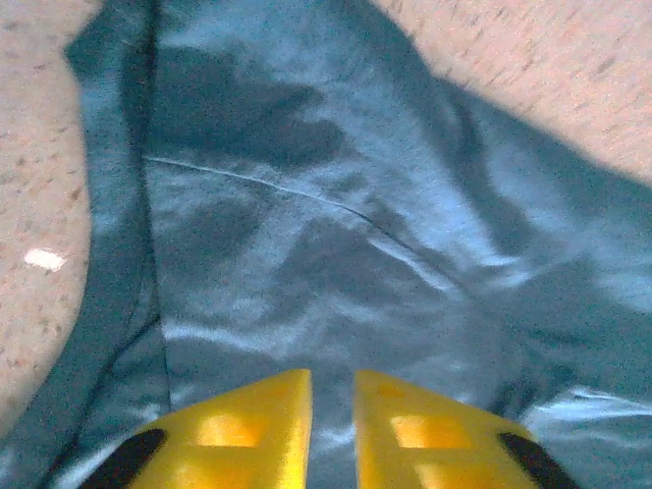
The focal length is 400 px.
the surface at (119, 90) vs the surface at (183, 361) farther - the surface at (183, 361)
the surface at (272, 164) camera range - 14.6 centimeters
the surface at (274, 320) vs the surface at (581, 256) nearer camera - the surface at (274, 320)
